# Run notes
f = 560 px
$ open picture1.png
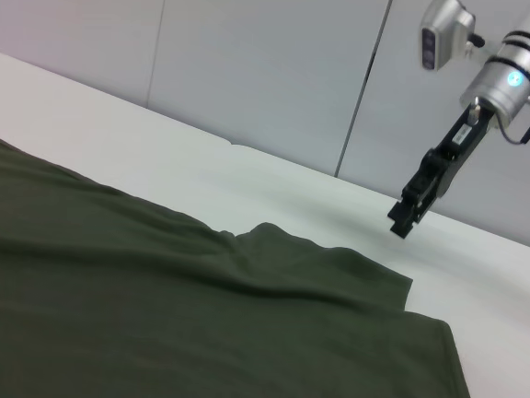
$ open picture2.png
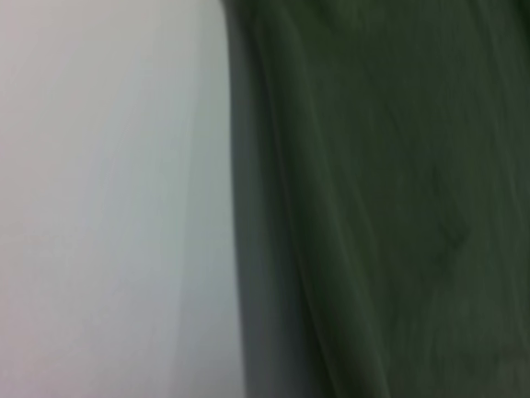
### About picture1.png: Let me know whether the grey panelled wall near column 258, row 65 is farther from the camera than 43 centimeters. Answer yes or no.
Yes.

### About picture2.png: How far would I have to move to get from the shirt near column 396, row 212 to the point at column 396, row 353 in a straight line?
6.8 centimeters.

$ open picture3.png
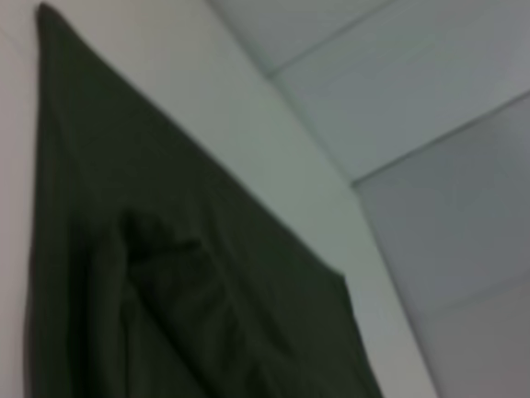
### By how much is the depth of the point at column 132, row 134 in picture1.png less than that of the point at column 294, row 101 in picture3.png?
29.1 centimeters.

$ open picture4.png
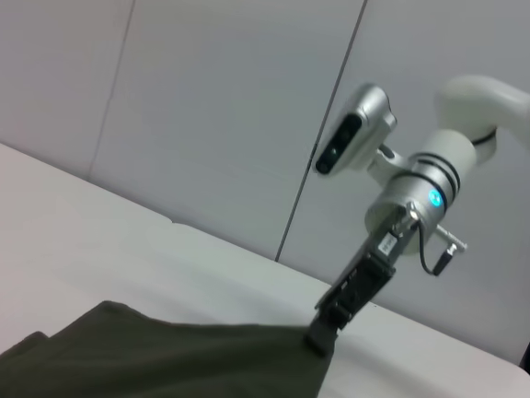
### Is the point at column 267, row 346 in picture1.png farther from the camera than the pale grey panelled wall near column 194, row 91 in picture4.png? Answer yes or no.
No.

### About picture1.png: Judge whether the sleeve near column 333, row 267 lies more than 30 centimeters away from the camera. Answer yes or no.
Yes.

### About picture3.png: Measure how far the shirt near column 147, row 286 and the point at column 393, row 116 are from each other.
94.9 centimeters.

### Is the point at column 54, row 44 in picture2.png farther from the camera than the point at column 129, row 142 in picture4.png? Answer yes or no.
No.

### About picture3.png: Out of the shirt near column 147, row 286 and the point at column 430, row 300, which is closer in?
The shirt near column 147, row 286.

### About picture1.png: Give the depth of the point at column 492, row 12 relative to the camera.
76.5 centimeters.

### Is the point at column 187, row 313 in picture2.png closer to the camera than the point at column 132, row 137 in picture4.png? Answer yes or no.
Yes.

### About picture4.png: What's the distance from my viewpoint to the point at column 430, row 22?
79.5 centimeters.

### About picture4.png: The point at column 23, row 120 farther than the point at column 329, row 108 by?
17.2 centimeters.

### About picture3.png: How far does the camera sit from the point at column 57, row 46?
39.8 centimeters.

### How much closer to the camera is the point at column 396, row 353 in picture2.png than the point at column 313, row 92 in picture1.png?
62.4 centimeters.

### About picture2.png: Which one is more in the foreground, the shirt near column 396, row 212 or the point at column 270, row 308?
The point at column 270, row 308.

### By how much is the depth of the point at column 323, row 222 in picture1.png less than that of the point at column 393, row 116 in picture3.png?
49.2 centimeters.

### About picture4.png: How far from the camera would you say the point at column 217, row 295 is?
68.7 centimeters.

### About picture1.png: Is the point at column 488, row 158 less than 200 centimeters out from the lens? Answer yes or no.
Yes.

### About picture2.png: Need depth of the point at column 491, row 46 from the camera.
40.2 centimeters.

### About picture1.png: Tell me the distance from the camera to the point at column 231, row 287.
48.4 centimeters.

